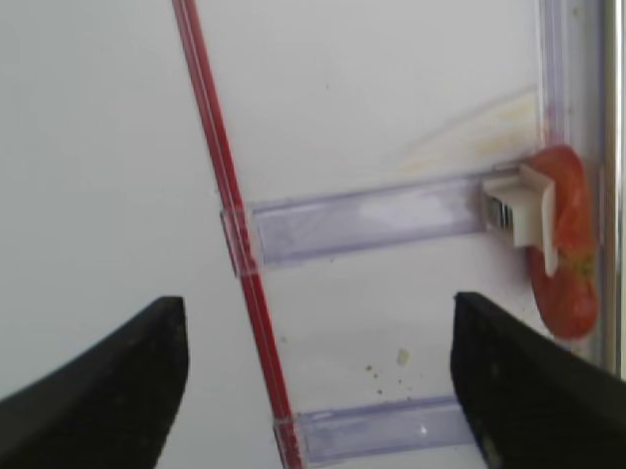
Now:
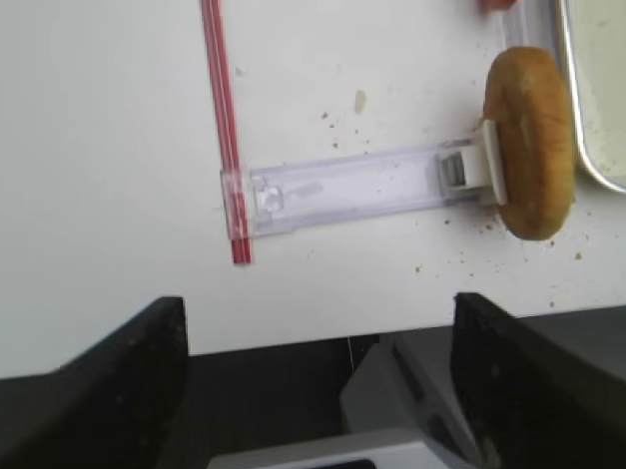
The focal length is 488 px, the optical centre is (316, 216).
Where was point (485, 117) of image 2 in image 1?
hidden
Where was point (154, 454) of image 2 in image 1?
on the gripper
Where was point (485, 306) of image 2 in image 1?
on the gripper
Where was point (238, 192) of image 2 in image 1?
[289, 430]
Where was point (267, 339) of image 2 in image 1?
out of view
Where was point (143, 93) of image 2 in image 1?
[192, 353]
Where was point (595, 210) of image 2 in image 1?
hidden
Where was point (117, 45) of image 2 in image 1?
hidden
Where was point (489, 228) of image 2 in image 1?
hidden
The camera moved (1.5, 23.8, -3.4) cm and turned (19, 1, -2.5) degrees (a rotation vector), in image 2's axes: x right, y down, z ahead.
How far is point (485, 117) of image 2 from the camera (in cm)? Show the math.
In image 1: hidden, so can't triangulate
Depth ≈ 24.4 cm
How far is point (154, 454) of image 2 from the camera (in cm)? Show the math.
In image 1: it moves with the camera, so can't triangulate
Depth ≈ 10.0 cm
